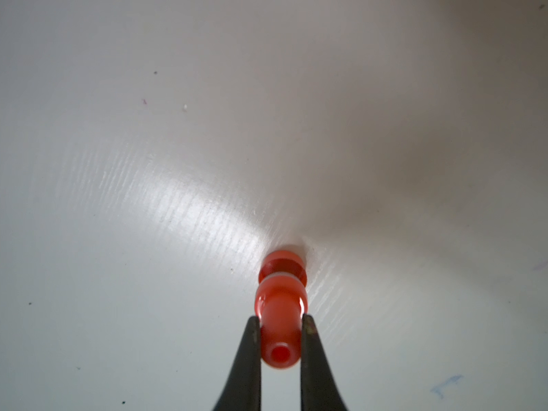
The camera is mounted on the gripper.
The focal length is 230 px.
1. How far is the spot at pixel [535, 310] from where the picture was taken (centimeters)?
13.8 cm
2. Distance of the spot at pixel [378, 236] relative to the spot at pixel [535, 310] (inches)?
4.5 in
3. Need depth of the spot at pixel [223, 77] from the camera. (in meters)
0.098 m
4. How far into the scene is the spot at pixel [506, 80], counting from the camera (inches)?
3.9 in
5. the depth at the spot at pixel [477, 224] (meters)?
0.120 m
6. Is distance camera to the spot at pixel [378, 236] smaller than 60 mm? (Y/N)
N
